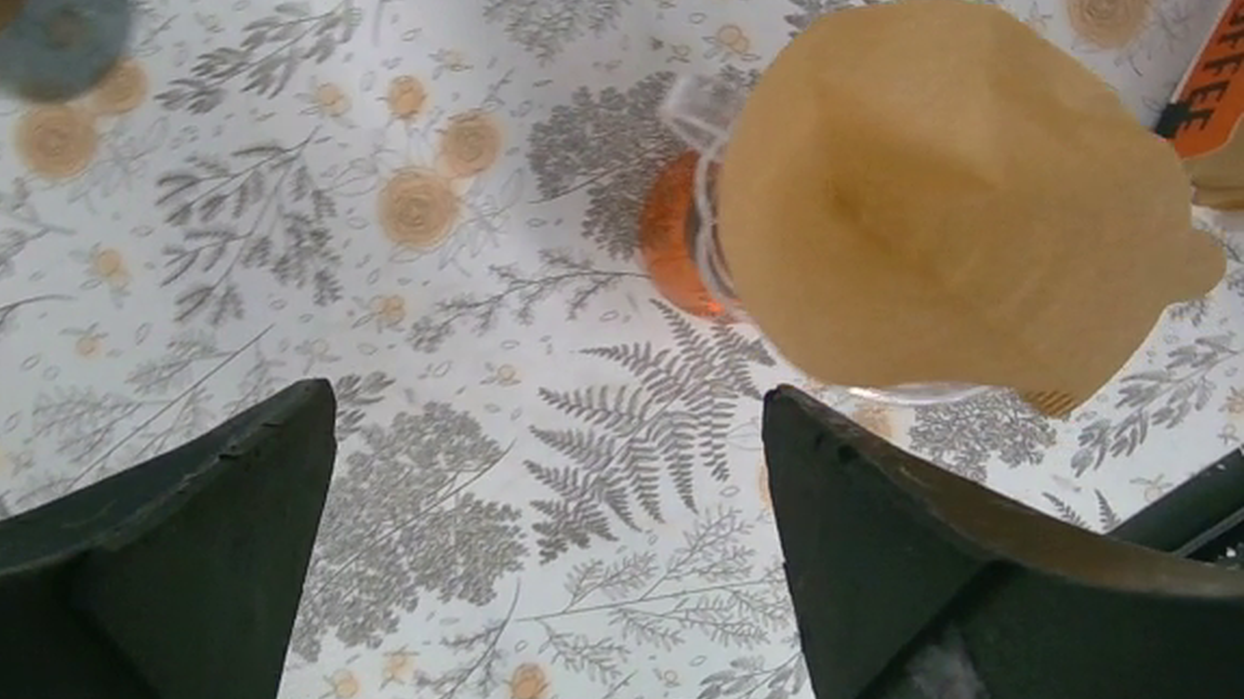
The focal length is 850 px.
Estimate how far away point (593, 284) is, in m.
0.42
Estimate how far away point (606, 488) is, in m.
0.43
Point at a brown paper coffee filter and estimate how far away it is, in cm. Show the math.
Pixel: (1050, 206)
Edge pixels: (779, 55), (1104, 379)
Span in pixels = √((1104 - 779)² + (379 - 55)²) = 459 px
Actual span ≈ 11.1 cm
Depth = focal length · actual span / span in pixels = 850 · 11.1 / 459 = 20.6 cm
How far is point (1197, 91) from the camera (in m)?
0.41
